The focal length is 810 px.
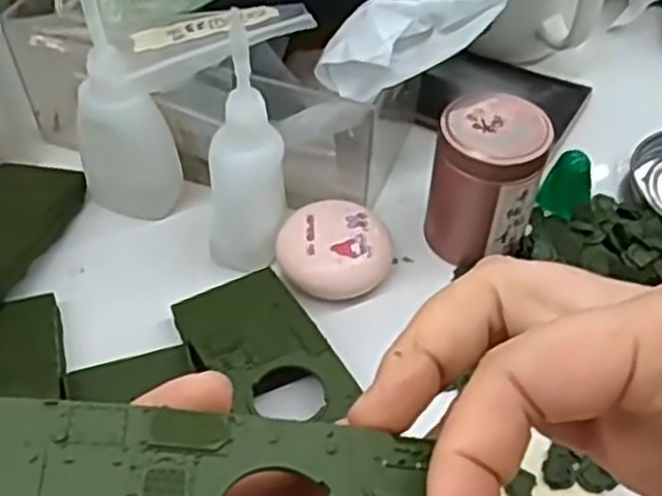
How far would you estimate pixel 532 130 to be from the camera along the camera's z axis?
32.2 centimetres

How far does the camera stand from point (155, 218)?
37.3 cm

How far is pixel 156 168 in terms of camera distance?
358mm

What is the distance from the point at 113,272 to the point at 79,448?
7.92 inches

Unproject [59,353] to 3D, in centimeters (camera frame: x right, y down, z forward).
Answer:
(-10.5, 4.1, 31.4)

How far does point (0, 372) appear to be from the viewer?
0.30 metres

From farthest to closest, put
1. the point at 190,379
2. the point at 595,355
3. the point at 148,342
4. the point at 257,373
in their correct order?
the point at 148,342, the point at 257,373, the point at 190,379, the point at 595,355

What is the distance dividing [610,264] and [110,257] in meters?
0.22

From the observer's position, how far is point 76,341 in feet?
1.07

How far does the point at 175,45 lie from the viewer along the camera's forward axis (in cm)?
31.9

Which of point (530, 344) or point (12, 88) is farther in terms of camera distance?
point (12, 88)

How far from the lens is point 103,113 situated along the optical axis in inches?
13.21

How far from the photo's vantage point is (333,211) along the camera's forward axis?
0.35 m

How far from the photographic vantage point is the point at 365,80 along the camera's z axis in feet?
1.07

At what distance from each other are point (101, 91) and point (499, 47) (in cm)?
22.8

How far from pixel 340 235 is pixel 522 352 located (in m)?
0.18

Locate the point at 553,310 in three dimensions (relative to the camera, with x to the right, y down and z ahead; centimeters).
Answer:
(5.0, 1.4, 18.0)

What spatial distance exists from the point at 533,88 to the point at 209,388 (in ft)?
1.02

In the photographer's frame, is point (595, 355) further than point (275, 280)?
No

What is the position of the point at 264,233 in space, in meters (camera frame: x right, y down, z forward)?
(-0.028, -0.006, 0.344)

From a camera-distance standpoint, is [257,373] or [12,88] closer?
[257,373]

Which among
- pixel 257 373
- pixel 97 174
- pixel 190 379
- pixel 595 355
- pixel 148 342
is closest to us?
pixel 595 355

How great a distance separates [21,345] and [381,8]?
0.631 feet
